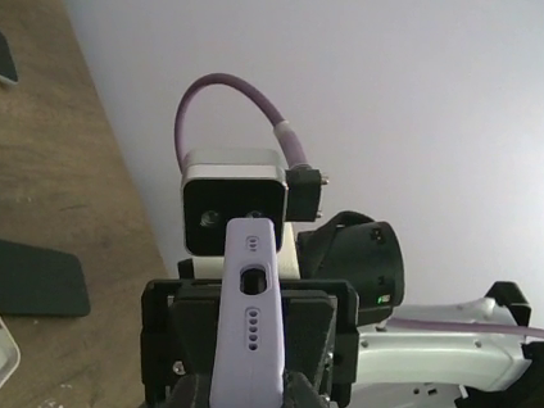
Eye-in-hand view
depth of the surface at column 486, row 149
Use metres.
It's roughly 0.790 metres from the lens.
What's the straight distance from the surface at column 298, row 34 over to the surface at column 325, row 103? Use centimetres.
roughly 11.9 centimetres
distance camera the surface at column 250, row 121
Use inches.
Approximately 32.8 inches.
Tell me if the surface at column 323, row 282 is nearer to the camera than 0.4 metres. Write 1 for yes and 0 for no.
1
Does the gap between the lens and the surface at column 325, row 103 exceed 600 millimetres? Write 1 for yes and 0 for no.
1
